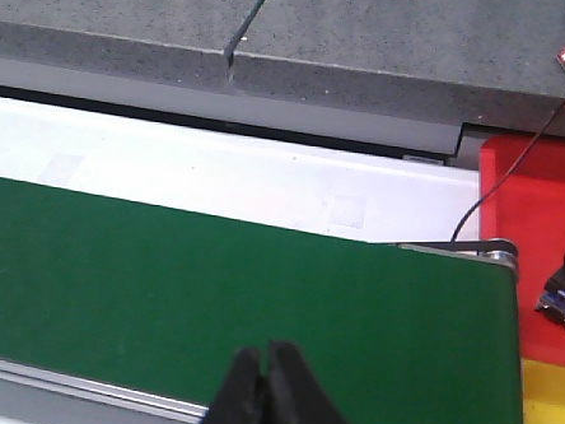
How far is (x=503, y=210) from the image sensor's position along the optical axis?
56.9cm

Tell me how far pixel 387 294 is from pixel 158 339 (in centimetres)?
14.6

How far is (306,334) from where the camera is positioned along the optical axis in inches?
14.90

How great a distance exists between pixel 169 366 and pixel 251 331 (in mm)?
53

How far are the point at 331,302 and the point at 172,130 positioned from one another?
32.1cm

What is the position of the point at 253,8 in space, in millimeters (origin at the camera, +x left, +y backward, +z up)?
(29, -644, 207)

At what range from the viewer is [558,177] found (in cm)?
59.4

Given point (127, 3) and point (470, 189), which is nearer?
point (470, 189)

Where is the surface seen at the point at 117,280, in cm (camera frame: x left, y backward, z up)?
(10.7, -40.4, -4.5)

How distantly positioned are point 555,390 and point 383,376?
140mm

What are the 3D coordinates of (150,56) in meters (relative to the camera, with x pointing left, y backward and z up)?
(0.126, -0.598, 0.148)

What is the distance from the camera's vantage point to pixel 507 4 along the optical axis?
0.666 metres

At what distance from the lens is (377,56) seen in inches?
22.80

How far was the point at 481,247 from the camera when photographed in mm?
439

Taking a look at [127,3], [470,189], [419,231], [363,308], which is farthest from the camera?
[127,3]

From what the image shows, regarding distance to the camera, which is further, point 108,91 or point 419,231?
point 108,91

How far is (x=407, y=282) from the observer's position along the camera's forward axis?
41.1 cm

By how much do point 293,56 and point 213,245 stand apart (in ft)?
0.743

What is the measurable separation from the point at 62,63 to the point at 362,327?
0.424 metres

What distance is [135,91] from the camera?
64.2 centimetres

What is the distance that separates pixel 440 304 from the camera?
1.308ft

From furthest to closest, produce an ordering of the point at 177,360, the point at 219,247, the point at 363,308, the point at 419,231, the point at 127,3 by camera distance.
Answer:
the point at 127,3 > the point at 419,231 > the point at 219,247 > the point at 363,308 > the point at 177,360

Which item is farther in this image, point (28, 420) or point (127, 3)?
point (127, 3)
